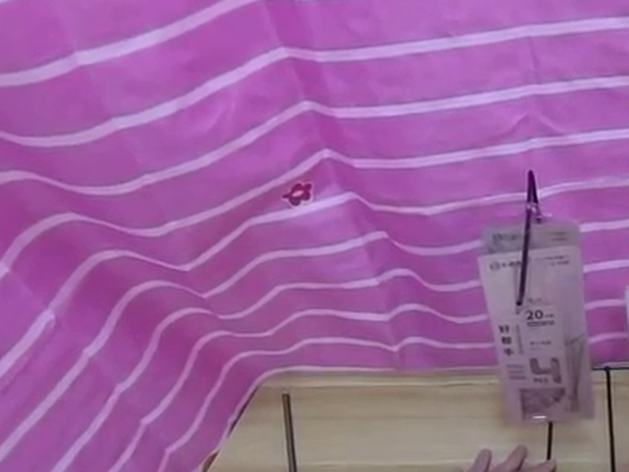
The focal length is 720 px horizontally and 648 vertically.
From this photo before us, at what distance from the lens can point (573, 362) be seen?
612 millimetres

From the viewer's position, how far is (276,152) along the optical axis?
720mm

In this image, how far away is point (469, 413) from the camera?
0.759 metres

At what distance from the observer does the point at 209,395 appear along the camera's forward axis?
0.815 m

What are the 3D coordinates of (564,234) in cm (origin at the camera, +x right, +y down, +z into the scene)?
(20.4, -0.7, 59.3)

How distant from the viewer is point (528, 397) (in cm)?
65.2

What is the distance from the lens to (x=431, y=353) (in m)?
0.827

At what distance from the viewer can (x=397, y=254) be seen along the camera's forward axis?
792 mm

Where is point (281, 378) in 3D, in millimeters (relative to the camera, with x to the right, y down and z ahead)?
(-42, 189, 911)

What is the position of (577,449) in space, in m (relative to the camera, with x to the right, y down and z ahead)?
(0.248, 0.231, 0.659)

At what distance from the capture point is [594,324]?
27.68 inches

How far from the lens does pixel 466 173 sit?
26.39 inches
